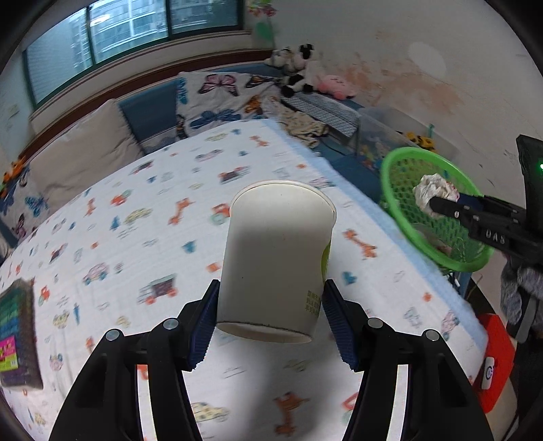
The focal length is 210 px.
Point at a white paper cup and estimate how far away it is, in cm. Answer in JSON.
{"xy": [281, 222], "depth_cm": 10.9}
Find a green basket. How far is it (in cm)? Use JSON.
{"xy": [404, 167], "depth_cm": 35.9}
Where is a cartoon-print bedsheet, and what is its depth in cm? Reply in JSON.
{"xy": [136, 247], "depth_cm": 24.7}
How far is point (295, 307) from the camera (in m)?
0.089
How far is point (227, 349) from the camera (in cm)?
17.8
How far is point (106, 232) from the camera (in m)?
0.262
